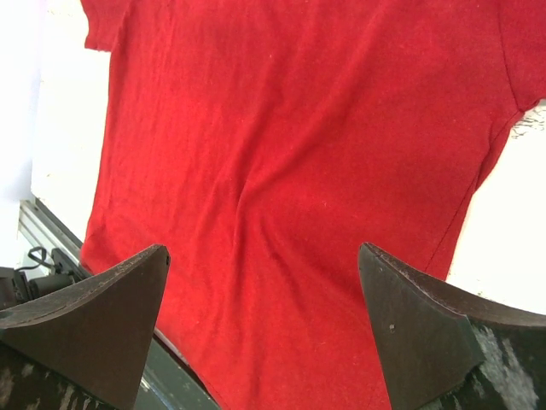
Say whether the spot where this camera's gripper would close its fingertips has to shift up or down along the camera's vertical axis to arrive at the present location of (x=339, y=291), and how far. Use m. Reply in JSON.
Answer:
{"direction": "down", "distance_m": 0.048}

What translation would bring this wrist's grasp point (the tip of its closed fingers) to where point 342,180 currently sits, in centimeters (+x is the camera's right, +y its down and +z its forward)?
(5.9, -4.0, 11.6)

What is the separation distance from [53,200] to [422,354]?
698 mm

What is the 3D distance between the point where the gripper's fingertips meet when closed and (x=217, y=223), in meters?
0.208

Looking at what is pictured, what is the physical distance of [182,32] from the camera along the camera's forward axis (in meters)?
0.373

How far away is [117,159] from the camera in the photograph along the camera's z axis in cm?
46.7

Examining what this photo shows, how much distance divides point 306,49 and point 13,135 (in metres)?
0.662

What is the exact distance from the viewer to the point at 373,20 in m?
0.244

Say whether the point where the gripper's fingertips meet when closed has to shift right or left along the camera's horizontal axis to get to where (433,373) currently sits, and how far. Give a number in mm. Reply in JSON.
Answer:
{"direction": "right", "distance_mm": 44}

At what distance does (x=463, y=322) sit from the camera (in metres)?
0.066

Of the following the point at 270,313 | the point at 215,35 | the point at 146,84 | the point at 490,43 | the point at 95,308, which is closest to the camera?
the point at 95,308

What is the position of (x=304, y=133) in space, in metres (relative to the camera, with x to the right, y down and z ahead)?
(0.024, -0.062, 0.284)

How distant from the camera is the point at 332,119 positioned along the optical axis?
0.268 metres

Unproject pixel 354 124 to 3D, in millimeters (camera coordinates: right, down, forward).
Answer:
(61, -63, 257)

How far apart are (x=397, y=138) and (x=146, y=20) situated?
1.171 feet

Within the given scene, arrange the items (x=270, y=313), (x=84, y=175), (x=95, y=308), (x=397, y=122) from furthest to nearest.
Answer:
(x=84, y=175) > (x=270, y=313) > (x=397, y=122) > (x=95, y=308)

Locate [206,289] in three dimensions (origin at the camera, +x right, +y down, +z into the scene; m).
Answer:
(-0.076, 0.090, 0.367)

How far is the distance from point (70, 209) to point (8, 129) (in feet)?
0.784

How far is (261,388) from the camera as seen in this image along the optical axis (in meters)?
0.326

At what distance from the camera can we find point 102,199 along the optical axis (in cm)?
49.4

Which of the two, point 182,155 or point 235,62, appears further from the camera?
point 182,155

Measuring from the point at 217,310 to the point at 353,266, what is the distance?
17.0 centimetres

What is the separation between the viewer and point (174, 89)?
385mm

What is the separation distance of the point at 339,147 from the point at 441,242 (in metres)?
0.103

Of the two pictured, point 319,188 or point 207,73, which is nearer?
point 319,188

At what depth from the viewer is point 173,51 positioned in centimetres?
38.5

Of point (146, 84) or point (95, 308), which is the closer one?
point (95, 308)
